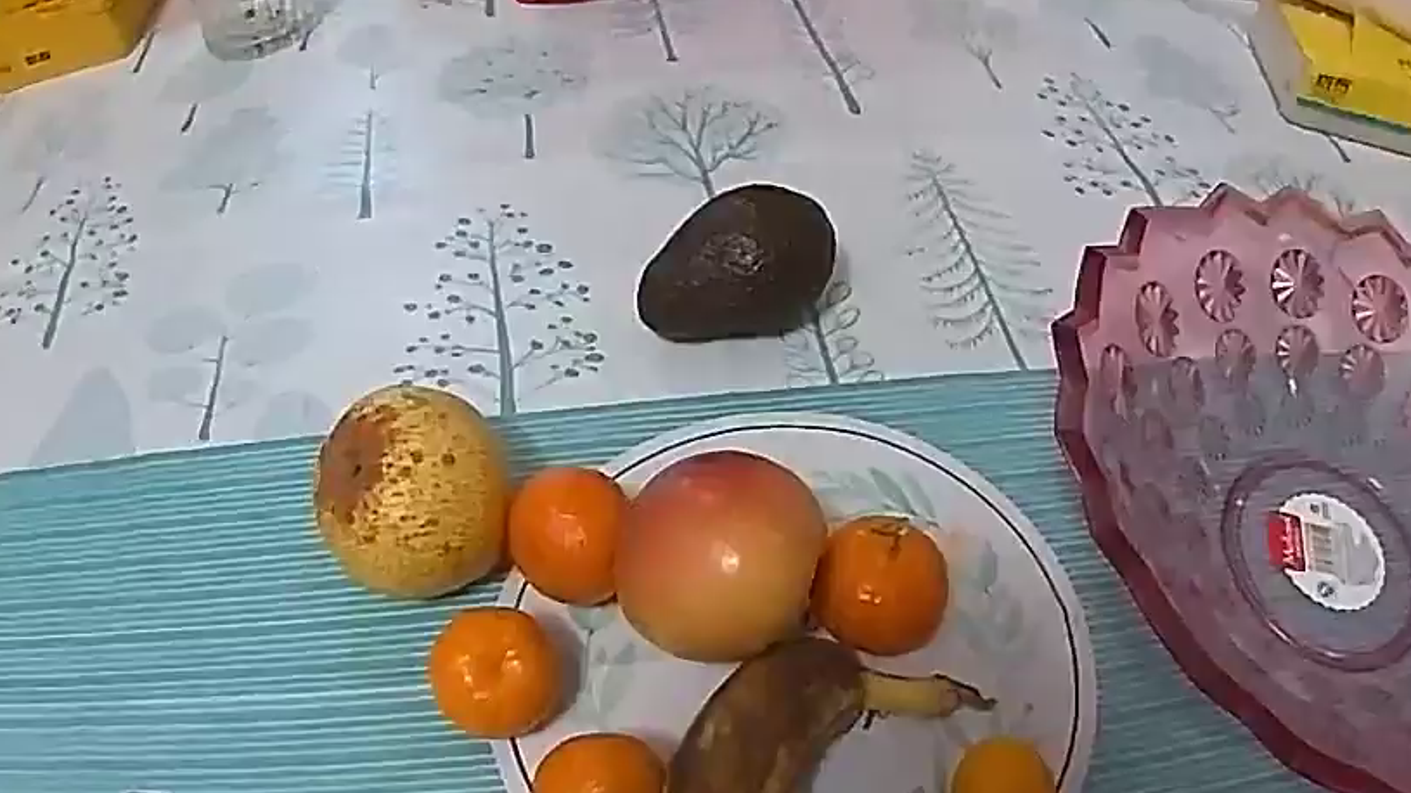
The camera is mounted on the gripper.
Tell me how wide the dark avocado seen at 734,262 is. 7.8 centimeters
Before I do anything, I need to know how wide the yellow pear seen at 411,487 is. 6.5 centimeters
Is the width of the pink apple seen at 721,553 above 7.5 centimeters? nope
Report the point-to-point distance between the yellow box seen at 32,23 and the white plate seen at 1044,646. 69.5 centimeters
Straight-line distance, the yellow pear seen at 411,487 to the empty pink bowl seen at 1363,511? 36.8 centimeters
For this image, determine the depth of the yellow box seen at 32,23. 57.3 centimeters
